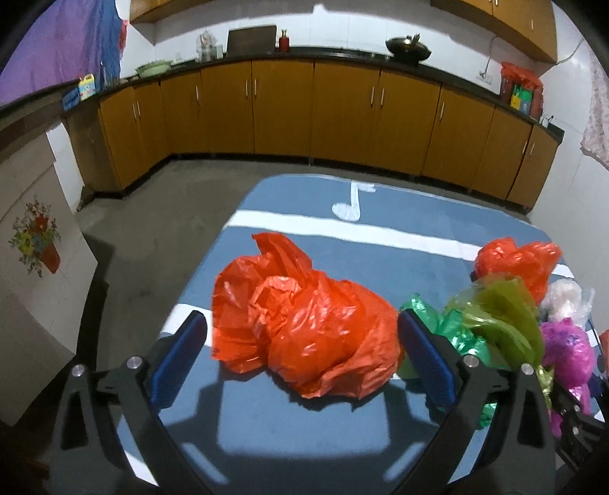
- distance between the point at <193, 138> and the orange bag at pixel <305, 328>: 1796mm
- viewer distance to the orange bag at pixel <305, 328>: 98mm
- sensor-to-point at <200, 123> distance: 1367mm
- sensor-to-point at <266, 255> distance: 127mm
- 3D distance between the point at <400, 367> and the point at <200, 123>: 1756mm
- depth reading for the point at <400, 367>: 132mm
